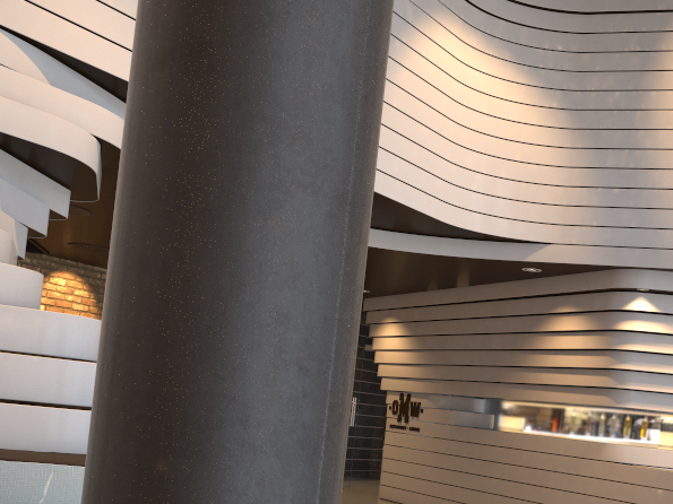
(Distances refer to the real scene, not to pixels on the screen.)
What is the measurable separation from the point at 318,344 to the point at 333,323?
0.04 metres

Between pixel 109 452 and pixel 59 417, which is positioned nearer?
pixel 109 452

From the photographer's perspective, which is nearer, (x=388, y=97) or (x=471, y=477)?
(x=388, y=97)

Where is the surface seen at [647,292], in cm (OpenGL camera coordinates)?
(290, -37, -919)

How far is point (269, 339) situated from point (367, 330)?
502 inches

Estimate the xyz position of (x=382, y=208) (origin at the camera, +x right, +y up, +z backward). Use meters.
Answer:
(0.40, 0.36, -8.57)

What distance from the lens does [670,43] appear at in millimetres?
9157

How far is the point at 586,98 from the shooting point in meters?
9.36

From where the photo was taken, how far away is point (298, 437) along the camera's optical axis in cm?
133

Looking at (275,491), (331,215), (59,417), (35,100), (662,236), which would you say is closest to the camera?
(275,491)

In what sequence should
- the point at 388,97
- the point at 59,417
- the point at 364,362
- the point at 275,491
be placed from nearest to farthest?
1. the point at 275,491
2. the point at 59,417
3. the point at 388,97
4. the point at 364,362

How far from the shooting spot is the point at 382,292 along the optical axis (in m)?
13.0

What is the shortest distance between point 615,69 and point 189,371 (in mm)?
8648

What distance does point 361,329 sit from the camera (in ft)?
46.2

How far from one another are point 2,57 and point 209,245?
14.1 feet

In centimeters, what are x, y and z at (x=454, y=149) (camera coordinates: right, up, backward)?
(104, 89, -895)

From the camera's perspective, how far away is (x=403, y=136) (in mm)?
8313

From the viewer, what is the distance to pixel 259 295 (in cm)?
133

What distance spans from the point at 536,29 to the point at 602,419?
12.9ft

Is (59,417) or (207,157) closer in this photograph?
(207,157)

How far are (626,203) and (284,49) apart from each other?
320 inches

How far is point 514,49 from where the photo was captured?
943 centimetres

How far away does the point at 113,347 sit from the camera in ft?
4.52
